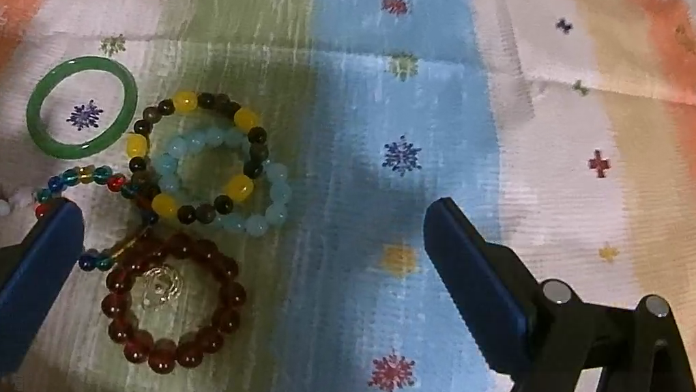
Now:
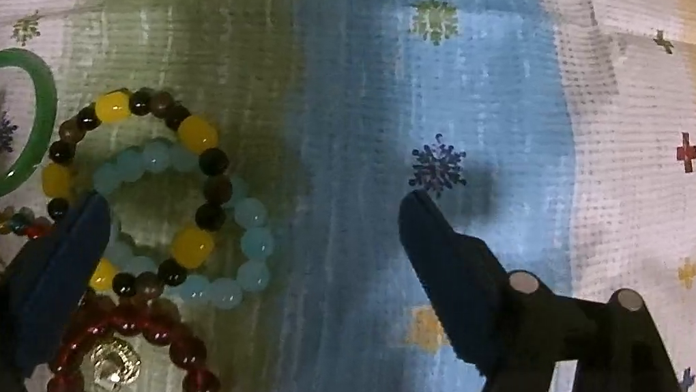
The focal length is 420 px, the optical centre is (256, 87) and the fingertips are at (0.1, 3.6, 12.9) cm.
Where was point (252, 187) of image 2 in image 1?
[279, 158]
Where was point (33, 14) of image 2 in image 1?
[118, 36]
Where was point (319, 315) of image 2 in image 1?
[320, 245]
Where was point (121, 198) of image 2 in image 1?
[185, 161]
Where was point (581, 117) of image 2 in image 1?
[505, 131]
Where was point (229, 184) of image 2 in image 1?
[267, 151]
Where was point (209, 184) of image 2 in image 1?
[253, 149]
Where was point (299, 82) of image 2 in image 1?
[312, 98]
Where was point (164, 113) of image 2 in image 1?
[222, 107]
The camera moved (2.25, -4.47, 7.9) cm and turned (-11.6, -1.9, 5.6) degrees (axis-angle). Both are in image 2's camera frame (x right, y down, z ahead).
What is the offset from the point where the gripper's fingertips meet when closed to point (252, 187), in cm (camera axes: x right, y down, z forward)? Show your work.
In image 1: (279, 158)
Lens distortion: small
Without the rotation = (279, 158) rotated by (11.6, 1.9, -5.6) degrees = (295, 69)
Shift in y = 69 − 187 = -118 px
Pixels from centre = 69 − 87 = -18 px
Depth = (focal length × move down − pixels from centre × move ahead) / shift = (420 × (-4.47) − (-18) × 7.9) / (-118) = (-1877.4 − (-142.2)) / (-118) = -1735.2 / (-118) = 14.7 cm
Right of the camera = (x − centre x) × depth / focal length = (252 − 256) × 14.7 / 420 = -0.1 cm
Down from the camera = (y − centre y) × depth / focal length = (187 − 87) × 14.7 / 420 = 3.5 cm
Offset = (right, down, depth) − fingertips = (-0.1, 3.5, 14.7) − (0.1, 3.6, 12.9) = (-0.2, -0.1, 1.8) cm
Would closing now pinch that exact spot? no
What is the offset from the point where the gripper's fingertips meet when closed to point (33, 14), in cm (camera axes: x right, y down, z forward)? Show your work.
In image 1: (118, 36)
Lens distortion: too large to triangulate
Estimated depth ≈ 19.1 cm
Right of the camera ≈ -11.4 cm
Down from the camera ≈ -3.7 cm
Offset = (right, down, depth) − fingertips = (-11.4, -3.7, 19.1) − (0.1, 3.6, 12.9) = (-11.5, -7.3, 6.2) cm
Would closing now pinch that exact spot? no
